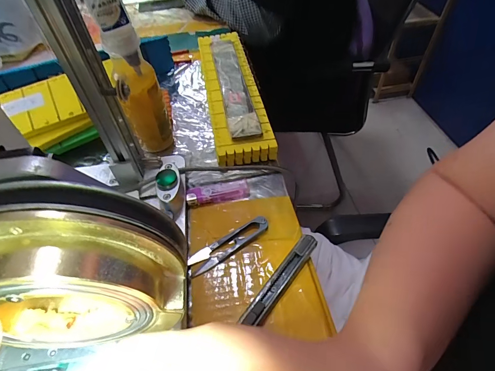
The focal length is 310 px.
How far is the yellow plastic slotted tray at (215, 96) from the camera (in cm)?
50.3
